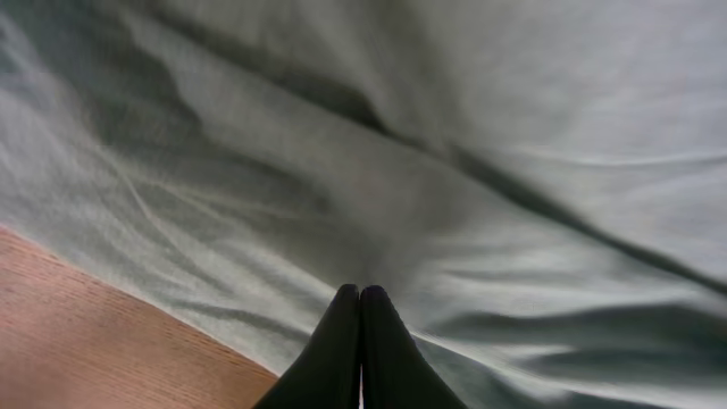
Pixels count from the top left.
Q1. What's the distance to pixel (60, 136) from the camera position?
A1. Maybe 12.1cm.

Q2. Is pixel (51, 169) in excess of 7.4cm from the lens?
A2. Yep.

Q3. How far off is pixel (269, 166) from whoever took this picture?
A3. Depth: 11.1cm.

